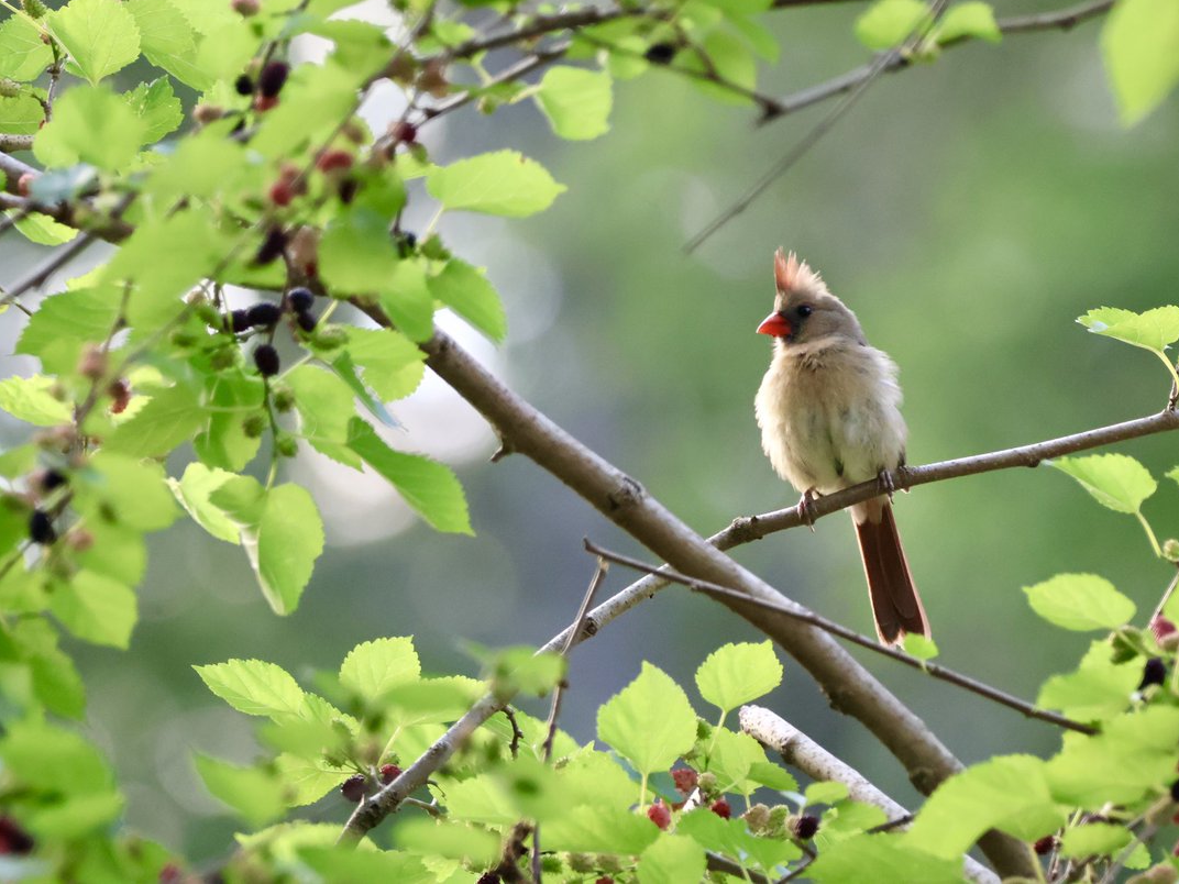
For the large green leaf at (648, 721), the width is 0.2 feet.
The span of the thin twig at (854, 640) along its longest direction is 0.9 feet.
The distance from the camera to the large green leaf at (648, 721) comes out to 4.2 feet.
